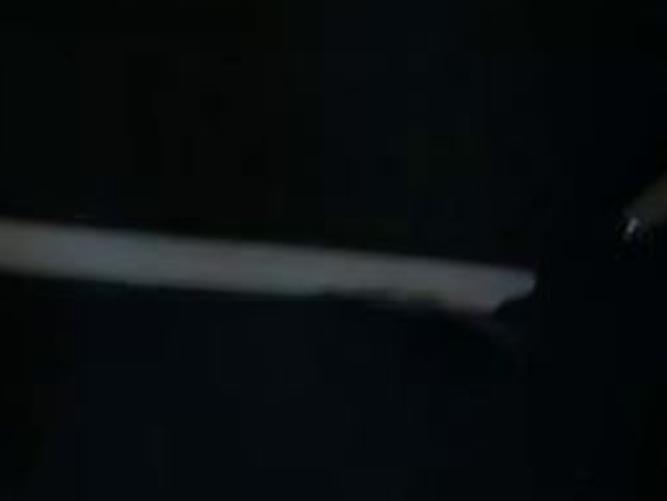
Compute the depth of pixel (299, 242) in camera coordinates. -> Somewhere near 0.744 m.
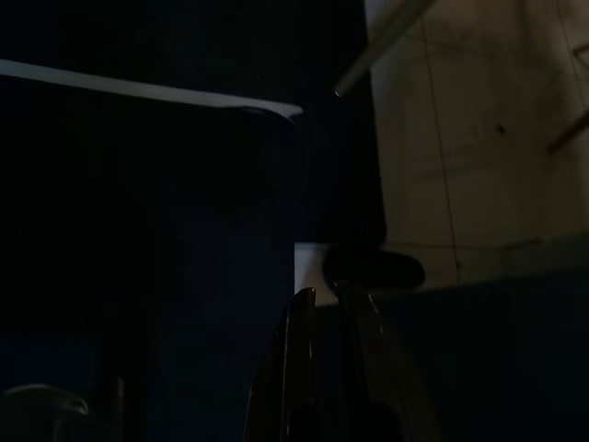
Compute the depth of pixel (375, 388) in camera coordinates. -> Somewhere near 0.071 m.
